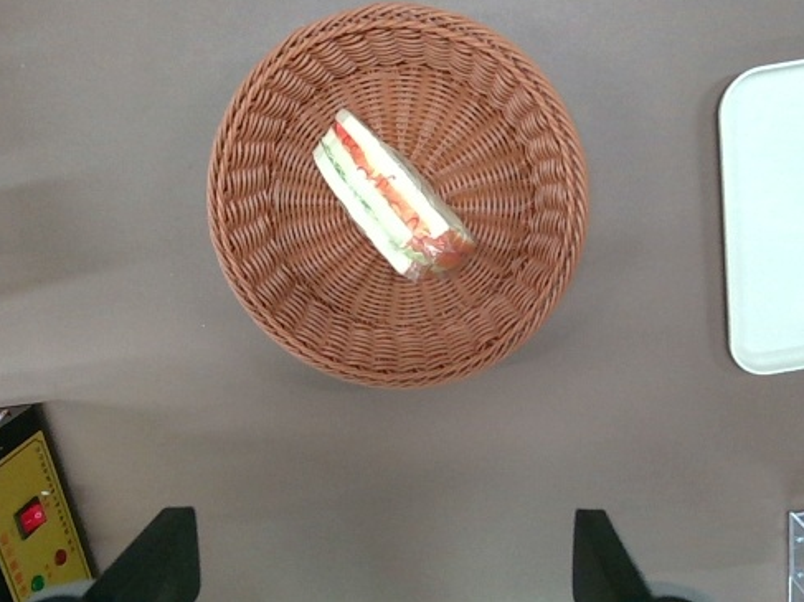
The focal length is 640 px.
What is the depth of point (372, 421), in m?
0.600
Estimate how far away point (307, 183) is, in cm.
52.8
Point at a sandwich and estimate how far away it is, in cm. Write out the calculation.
Position in the image: (392, 197)
Edges: (356, 225), (415, 172)
Apparent span = √((415 − 356)² + (225 − 172)²) = 79 px
True span ≈ 5.6 cm
Depth = focal length × true span / apparent span = 640 × 5.6 / 79 = 45.4 cm
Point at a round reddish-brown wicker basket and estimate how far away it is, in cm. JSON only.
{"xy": [278, 264], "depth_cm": 54.4}
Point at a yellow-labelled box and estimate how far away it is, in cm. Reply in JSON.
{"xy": [27, 523], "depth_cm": 56.3}
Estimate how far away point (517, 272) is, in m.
0.539
